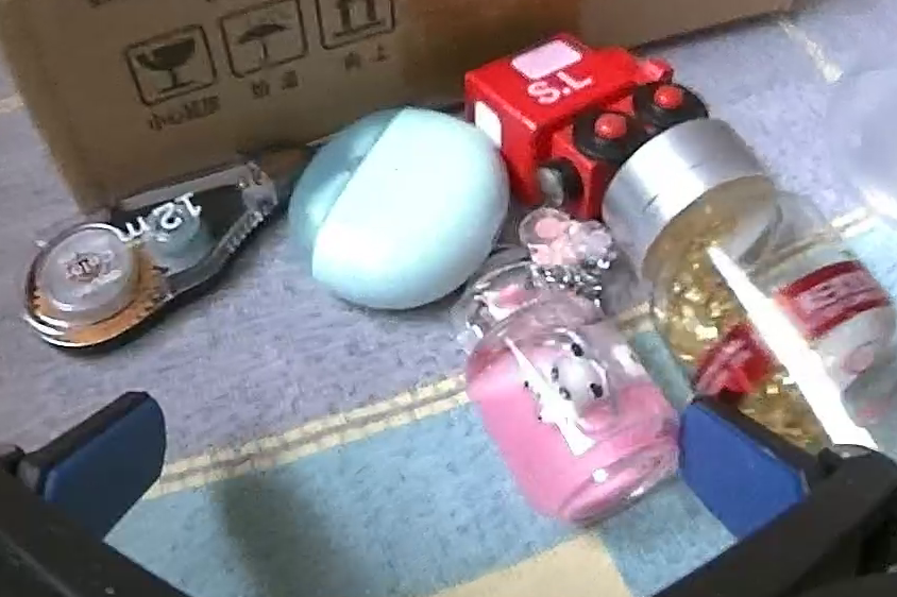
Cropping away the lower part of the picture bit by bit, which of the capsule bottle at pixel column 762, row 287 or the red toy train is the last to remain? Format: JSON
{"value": "the red toy train"}
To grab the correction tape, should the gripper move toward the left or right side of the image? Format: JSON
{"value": "left"}
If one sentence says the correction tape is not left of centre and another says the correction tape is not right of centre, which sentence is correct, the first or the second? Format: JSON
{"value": "the second"}
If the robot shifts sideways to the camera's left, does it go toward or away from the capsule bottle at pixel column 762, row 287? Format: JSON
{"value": "away from"}
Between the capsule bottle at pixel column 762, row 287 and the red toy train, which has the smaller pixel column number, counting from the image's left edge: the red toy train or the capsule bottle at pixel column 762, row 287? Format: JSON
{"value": "the red toy train"}
